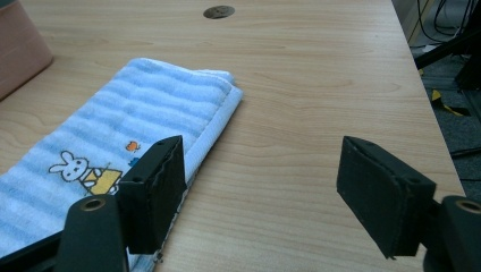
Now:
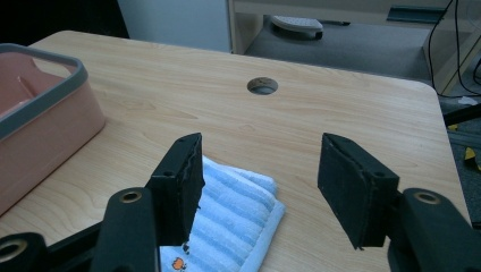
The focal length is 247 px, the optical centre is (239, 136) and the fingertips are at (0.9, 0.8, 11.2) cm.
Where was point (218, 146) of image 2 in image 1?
[175, 61]
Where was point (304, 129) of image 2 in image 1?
[263, 38]
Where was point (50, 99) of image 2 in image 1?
out of view
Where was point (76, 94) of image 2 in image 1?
[7, 13]
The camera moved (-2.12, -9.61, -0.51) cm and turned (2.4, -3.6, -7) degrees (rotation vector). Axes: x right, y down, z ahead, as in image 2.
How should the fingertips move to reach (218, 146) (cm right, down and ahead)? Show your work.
Match in image 1: (175, 61)
Lens distortion: small
Corrected for the turn = (175, 61) rotated by (-2.4, 3.6, 7) degrees = (201, 67)
Parallax in y = 67 - 146 = -79 px
Pixels from centre = 67 - 136 = -69 px
Depth = (focal length × move down - pixels from centre × move ahead) / parallax = (247 × (-9.61) - (-69) × (-0.51)) / (-79) = (-2373.67 - 35.19) / (-79) = -2408.86 / (-79) = 30.5 cm
Right of the camera = (x - centre x) × depth / focal length = (218 - 239) × 30.5 / 247 = -2.6 cm
Down from the camera = (y - centre y) × depth / focal length = (146 - 136) × 30.5 / 247 = 1.2 cm
Offset = (right, down, depth) - fingertips = (-2.6, 1.2, 30.5) - (0.9, 0.8, 11.2) = (-3.5, 0.4, 19.3) cm
Between the fingers? no
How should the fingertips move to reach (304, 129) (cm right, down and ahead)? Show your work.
Match in image 1: (263, 38)
Lens distortion: small
Corrected for the turn = (263, 38) rotated by (-2.4, 3.6, 7) degrees = (289, 53)
Parallax in y = 53 - 129 = -76 px
Pixels from centre = 53 - 136 = -83 px
Depth = (focal length × move down - pixels from centre × move ahead) / parallax = (247 × (-9.61) - (-83) × (-0.51)) / (-76) = (-2373.67 - 42.33) / (-76) = -2416 / (-76) = 31.8 cm
Right of the camera = (x - centre x) × depth / focal length = (304 - 239) × 31.8 / 247 = 8.4 cm
Down from the camera = (y - centre y) × depth / focal length = (129 - 136) × 31.8 / 247 = -0.9 cm
Offset = (right, down, depth) - fingertips = (8.4, -0.9, 31.8) - (0.9, 0.8, 11.2) = (7.5, -1.7, 20.6) cm
Between the fingers? no
